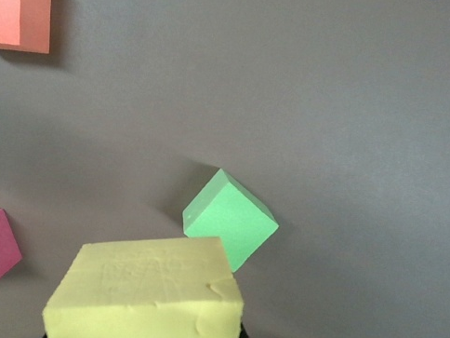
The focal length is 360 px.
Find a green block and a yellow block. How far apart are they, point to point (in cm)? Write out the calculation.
Green block: pixel (224, 210), depth ≈ 30.8 cm
Yellow block: pixel (141, 316), depth ≈ 11.2 cm
Gap in the image plane ≈ 5.8 cm
Depth gap = 30.8 − 11.2 = 19.6 cm
Total distance = √(gap in the image plane² + depth gap²) = √(5.8² + 19.6²) = 20.4 cm
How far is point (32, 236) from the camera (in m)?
0.390
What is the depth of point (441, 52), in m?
0.322
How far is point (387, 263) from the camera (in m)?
0.374
